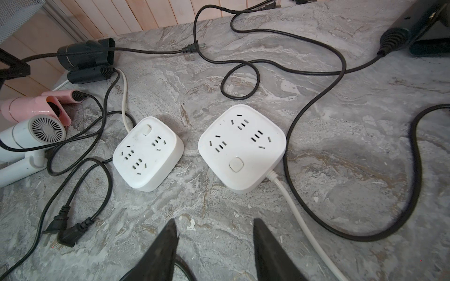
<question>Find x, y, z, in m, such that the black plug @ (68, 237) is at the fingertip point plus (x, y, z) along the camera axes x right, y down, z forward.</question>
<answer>-0.217, 0.086, 0.135</answer>
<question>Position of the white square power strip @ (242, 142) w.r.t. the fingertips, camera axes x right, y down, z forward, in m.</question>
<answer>0.035, -0.046, 0.114</answer>
